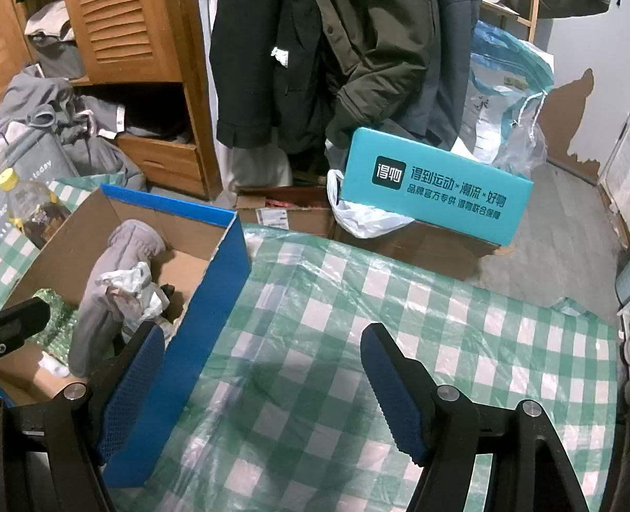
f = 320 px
3D distance between the green checked worktop seen at (328, 351) and the spot at pixel (190, 210) ... 8.8 inches.
the green checked worktop seen at (328, 351) vs the spot at pixel (448, 143) nearer ... The green checked worktop seen at (328, 351).
the spot at pixel (190, 210) depth value ... 13.3 inches.
